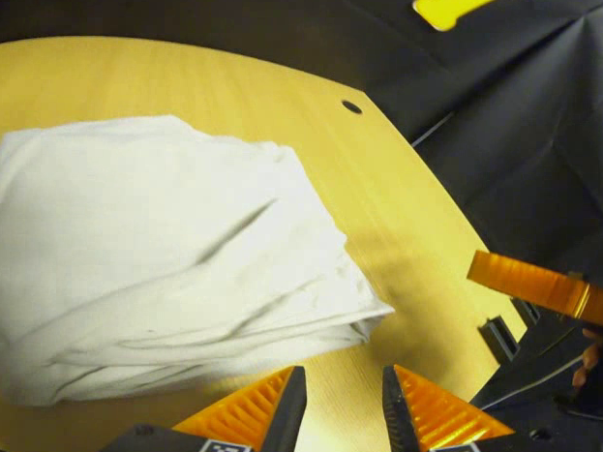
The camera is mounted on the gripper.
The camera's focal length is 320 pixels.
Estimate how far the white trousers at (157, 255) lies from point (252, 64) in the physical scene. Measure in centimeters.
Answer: In the real scene, point (252, 64) and the white trousers at (157, 255) are separated by 49.2 centimeters, point to point.
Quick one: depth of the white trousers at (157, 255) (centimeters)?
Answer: The distance from the camera to the white trousers at (157, 255) is 21.8 centimeters.
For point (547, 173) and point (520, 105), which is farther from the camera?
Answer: As for point (547, 173) and point (520, 105), the farther away is point (547, 173).
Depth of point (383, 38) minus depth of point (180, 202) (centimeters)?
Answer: The distance from the camera to point (383, 38) exceeds that to point (180, 202) by 24.9 centimeters.
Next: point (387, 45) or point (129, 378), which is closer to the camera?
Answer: Between point (387, 45) and point (129, 378), the lens is nearest to point (129, 378).
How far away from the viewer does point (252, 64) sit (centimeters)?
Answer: In camera coordinates, point (252, 64) has a depth of 52.9 centimeters.
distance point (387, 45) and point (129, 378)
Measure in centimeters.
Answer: Straight-line distance, point (387, 45) to point (129, 378): 69.6 centimeters.
